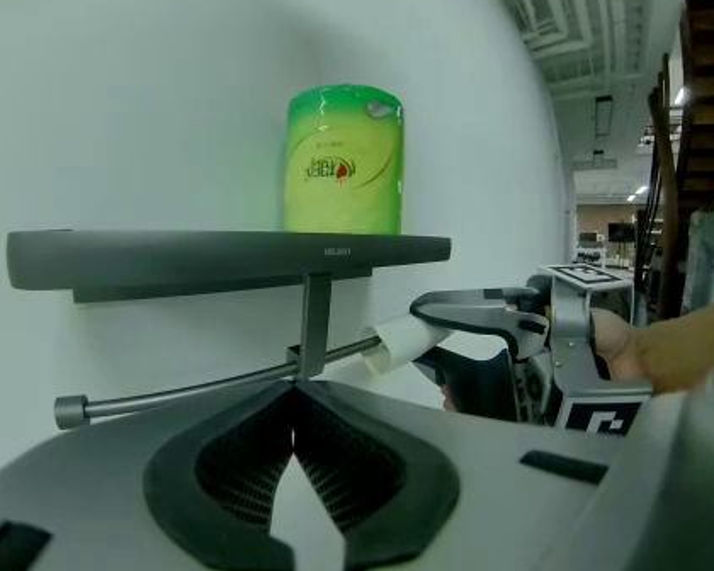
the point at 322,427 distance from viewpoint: 9 cm
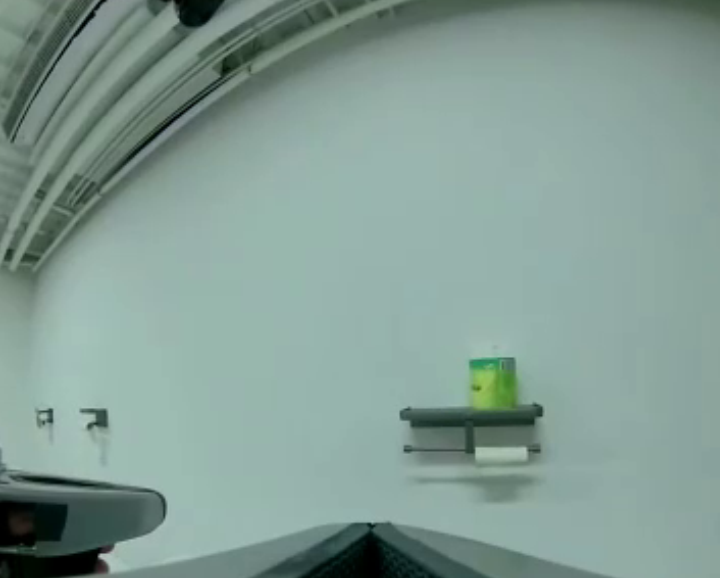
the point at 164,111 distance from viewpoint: 151 cm
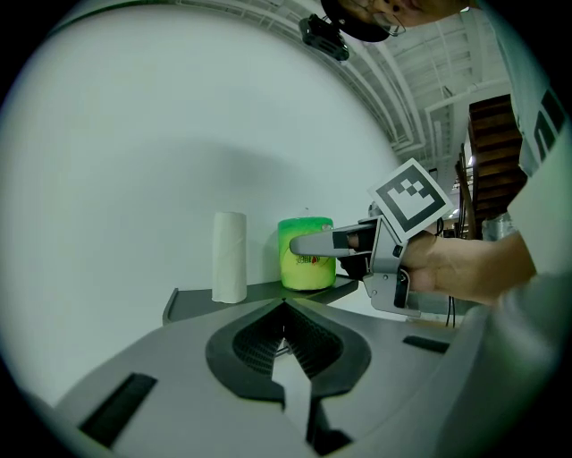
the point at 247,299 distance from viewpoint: 15 cm
